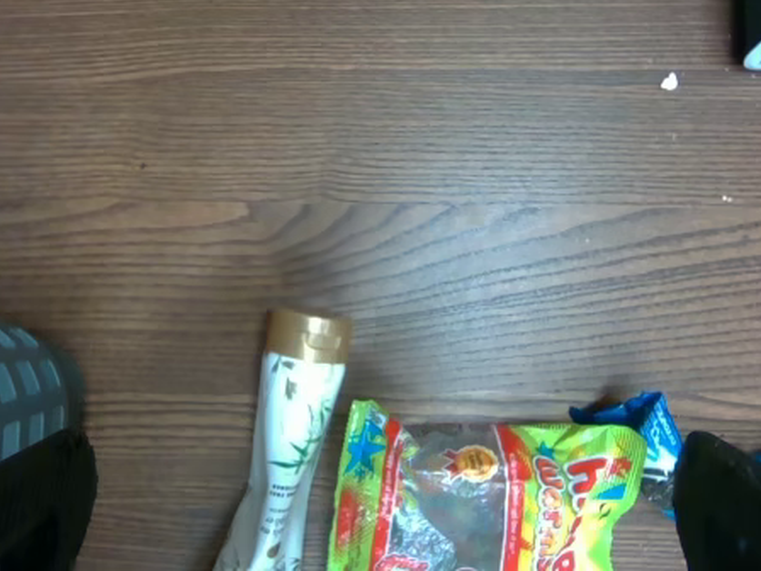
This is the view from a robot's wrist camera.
The Haribo bag at pixel (479, 497) within 16 centimeters of the fingers' ends? True or false?
Answer: False
